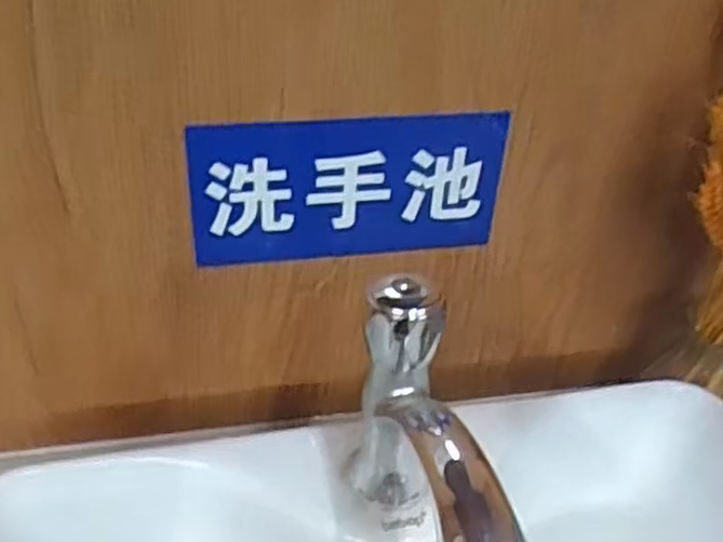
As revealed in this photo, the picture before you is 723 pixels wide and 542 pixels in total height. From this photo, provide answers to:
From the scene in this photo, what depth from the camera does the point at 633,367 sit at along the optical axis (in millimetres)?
636

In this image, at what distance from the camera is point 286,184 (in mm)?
474

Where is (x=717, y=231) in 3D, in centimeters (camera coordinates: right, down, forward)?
(21.2, -2.4, 46.3)

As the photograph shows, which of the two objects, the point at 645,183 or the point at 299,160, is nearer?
the point at 299,160

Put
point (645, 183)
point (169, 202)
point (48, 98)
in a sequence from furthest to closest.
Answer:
point (645, 183) > point (169, 202) > point (48, 98)

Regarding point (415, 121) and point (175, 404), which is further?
point (175, 404)

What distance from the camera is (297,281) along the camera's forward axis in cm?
52.1

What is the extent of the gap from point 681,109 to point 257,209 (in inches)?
10.85

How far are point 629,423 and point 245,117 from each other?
1.058 ft

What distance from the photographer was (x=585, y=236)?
0.55 meters

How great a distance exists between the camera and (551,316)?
591 mm

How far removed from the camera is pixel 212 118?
437mm

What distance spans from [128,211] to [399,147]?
0.556 ft

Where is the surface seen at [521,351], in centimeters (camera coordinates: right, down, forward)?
(12.5, 6.3, 60.4)

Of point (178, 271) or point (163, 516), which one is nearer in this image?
point (163, 516)

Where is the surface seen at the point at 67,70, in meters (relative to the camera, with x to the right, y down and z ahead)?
(-0.155, -0.106, 0.405)

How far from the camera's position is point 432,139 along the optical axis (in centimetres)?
48.1

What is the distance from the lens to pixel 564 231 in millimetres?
541

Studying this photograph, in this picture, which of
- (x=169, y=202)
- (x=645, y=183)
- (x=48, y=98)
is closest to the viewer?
(x=48, y=98)

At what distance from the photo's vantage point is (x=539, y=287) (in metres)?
0.57

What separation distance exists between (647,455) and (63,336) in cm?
39.2

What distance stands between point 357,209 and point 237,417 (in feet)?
0.64

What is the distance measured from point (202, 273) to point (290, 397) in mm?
139
